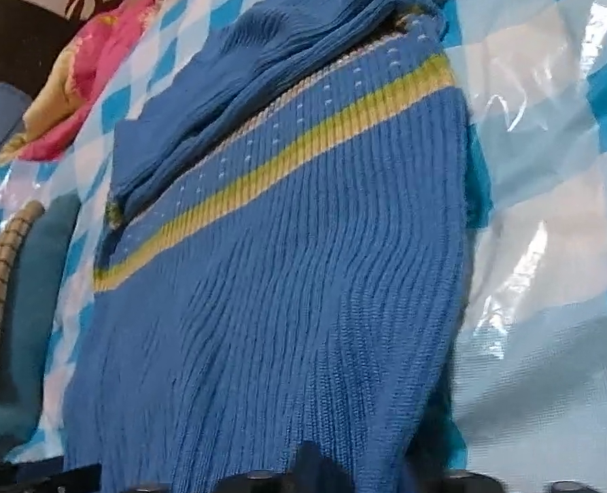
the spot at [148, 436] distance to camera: 24.0cm.
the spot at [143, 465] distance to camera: 23.6cm.
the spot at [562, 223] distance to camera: 13.6cm.
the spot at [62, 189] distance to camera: 65.2cm.
